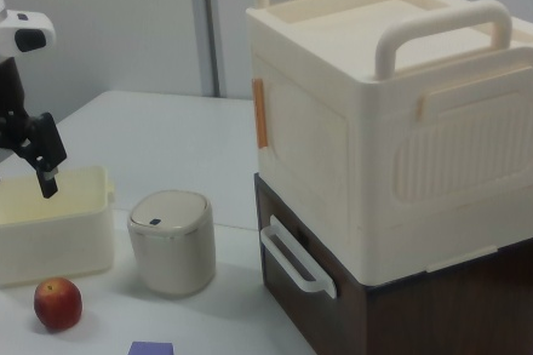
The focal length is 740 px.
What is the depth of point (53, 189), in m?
0.873
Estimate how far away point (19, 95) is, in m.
0.824
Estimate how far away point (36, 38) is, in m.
0.784
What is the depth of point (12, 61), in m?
0.815
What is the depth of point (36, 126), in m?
0.812
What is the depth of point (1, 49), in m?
0.773
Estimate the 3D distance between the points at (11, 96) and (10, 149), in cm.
7.0
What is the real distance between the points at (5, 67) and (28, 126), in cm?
6.8
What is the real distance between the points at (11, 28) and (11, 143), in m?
0.131
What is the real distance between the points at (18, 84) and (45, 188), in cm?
12.3
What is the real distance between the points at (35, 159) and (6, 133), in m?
0.043
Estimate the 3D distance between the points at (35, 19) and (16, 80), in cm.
6.9
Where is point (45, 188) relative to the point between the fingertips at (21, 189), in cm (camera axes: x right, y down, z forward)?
3.7, 0.2, -3.7
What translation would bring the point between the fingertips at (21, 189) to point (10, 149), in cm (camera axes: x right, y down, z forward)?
-0.1, -4.2, -5.0
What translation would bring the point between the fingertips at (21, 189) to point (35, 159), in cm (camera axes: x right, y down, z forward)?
3.1, -2.9, -6.1
